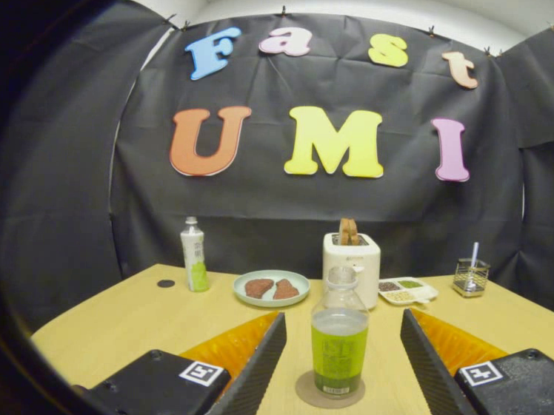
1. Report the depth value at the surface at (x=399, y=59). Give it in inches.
29.7
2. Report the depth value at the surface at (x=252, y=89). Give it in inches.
32.7
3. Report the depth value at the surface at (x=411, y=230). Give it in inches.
29.0
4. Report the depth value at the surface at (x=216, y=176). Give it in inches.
32.6
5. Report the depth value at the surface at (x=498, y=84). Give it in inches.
25.6
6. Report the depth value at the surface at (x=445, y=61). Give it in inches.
28.4
